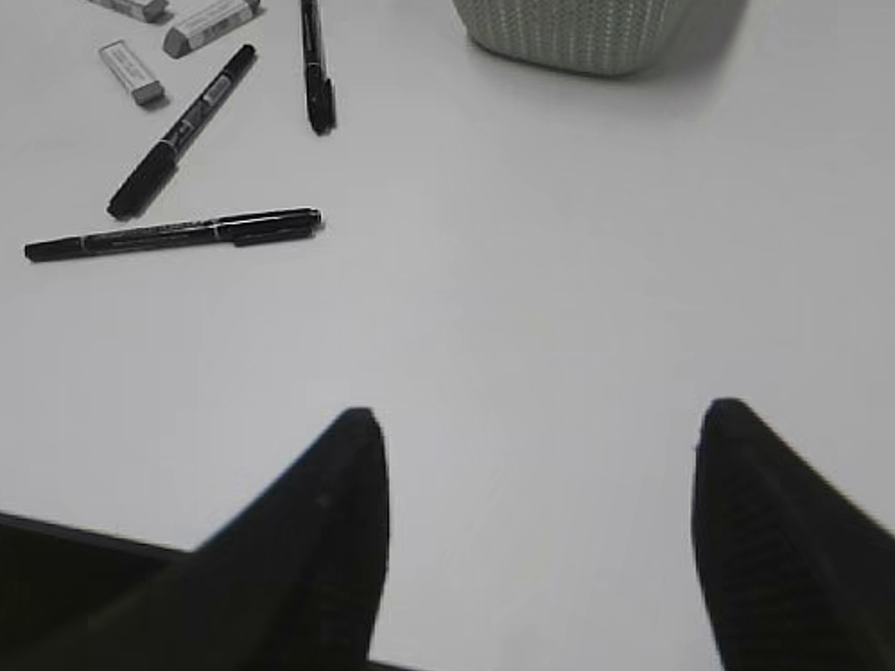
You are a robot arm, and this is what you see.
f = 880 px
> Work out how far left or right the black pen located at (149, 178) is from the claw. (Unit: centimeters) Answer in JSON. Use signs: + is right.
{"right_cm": -19.5}
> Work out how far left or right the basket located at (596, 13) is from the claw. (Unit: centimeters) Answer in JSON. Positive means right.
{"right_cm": 3.4}
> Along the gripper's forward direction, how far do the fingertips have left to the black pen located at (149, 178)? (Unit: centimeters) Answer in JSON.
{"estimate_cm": 34.0}
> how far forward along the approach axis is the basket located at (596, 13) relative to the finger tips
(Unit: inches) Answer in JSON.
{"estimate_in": 15.3}
